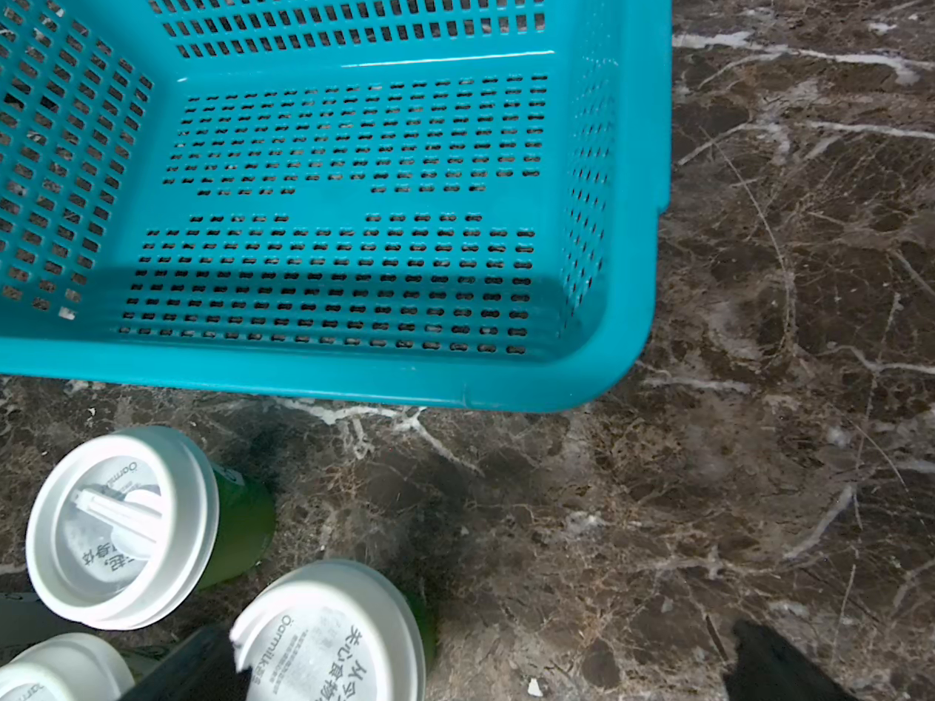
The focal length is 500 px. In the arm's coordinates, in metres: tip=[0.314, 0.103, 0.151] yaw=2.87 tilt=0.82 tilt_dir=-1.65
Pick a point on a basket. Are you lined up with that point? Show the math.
Basket: pixel (275, 149)
Going straight down, the gripper lands at: (545, 591)
Gap right in the picture ≈ -0.164 m
Gap up in the picture ≈ 0.244 m
Picture right, in the arm's axes = (cos(yaw), sin(yaw)) = (cos(2.87), sin(2.87)) = (-0.963, 0.268)
Picture up, in the arm's axes = (-sin(yaw), cos(yaw)) = (-0.268, -0.963)
Move = gap right * picture right + gap up * picture up = -0.164 * (-0.963, 0.268) + 0.244 * (-0.268, -0.963) = (0.093, -0.279) m
Target = tip + move = (0.314, 0.103) + (0.093, -0.279) = (0.407, -0.176) m
Distance to move = sqrt(0.093^2 + (-0.279)^2) = 0.294 m
Lined up (within 0.02 m)? 0.294 >= 0.02, so no
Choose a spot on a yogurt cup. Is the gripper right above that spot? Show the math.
Yogurt cup: pixel (147, 522)
Going straight down, the gripper lands at: (545, 591)
Gap right in the picture ≈ -0.148 m
Gap up in the picture ≈ 0.024 m
Picture right, in the arm's axes = (cos(yaw), sin(yaw)) = (cos(2.87), sin(2.87)) = (-0.963, 0.268)
Picture up, in the arm's axes = (-sin(yaw), cos(yaw)) = (-0.268, -0.963)
Move = gap right * picture right + gap up * picture up = -0.148 * (-0.963, 0.268) + 0.024 * (-0.268, -0.963) = (0.136, -0.063) m
Target = tip + move = (0.314, 0.103) + (0.136, -0.063) = (0.450, 0.040) m
Distance to move = sqrt(0.136^2 + (-0.063)^2) = 0.150 m
Lined up (within 0.02 m)? 0.150 >= 0.02, so no
